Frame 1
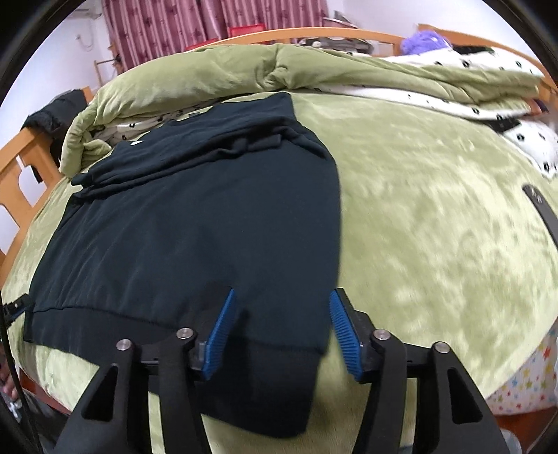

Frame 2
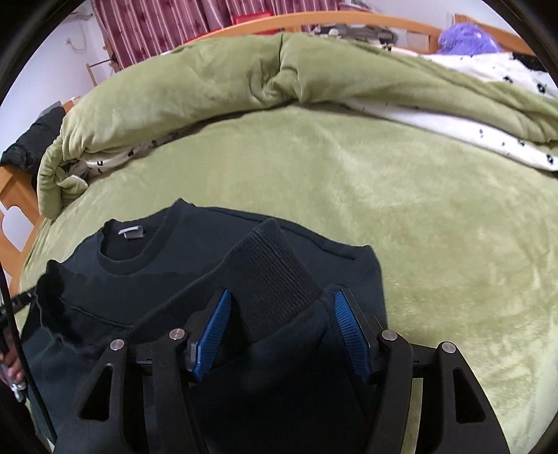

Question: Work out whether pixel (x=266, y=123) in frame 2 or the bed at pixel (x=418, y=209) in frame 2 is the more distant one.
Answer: pixel (x=266, y=123) in frame 2

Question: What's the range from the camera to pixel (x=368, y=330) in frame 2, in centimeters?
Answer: 7.8 cm

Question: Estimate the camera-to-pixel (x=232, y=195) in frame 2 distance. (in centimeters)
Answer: 24.3 cm

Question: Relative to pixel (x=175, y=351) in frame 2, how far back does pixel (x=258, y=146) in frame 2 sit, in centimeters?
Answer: 23.9 cm

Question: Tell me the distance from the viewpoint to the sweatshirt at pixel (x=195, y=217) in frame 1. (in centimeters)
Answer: 20.5 cm

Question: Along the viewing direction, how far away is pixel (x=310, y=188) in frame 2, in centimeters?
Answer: 22.2 cm

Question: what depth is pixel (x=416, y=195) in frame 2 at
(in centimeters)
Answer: 18.9 cm

